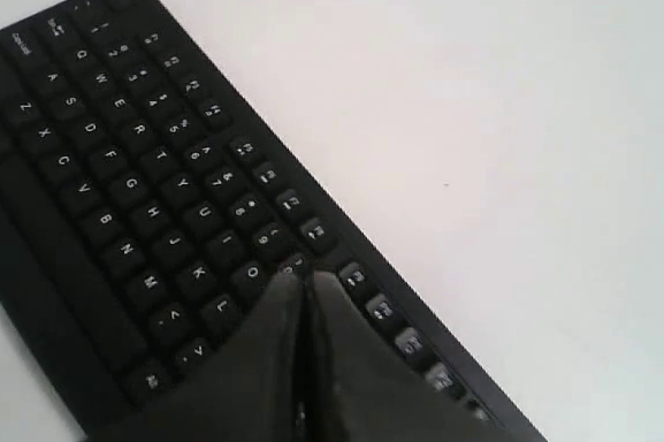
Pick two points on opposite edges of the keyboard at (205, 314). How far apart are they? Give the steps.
Actual size ≈ 14.6 cm
Edges: (80, 425), (334, 202)
Size in pixels = √((334 − 80)² + (425 − 202)²) = 338 px
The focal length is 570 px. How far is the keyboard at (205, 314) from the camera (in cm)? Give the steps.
Depth = focal length × actual size / size in pixels = 570 × 14.6 / 338 = 24.6 cm
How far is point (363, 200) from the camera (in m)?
0.306
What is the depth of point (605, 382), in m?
0.280
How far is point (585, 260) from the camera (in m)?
0.309
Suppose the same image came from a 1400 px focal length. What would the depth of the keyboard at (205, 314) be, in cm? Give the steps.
Depth = focal length × actual size / size in pixels = 1400 × 14.6 / 338 = 60.5 cm
